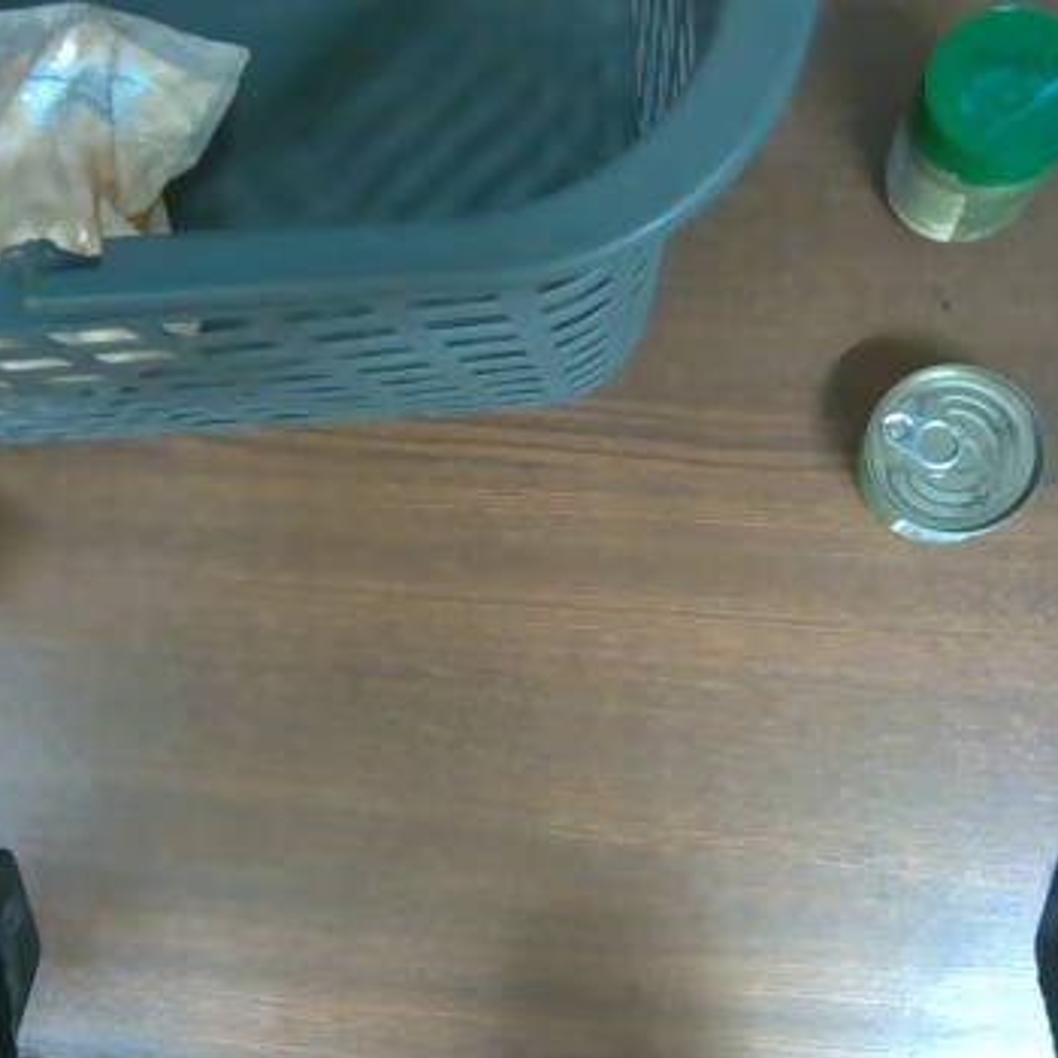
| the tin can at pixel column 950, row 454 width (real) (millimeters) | 74 |
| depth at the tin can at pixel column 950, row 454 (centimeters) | 43 |
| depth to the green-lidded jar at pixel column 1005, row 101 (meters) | 0.39 |
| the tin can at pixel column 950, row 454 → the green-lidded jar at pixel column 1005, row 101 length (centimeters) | 14 |
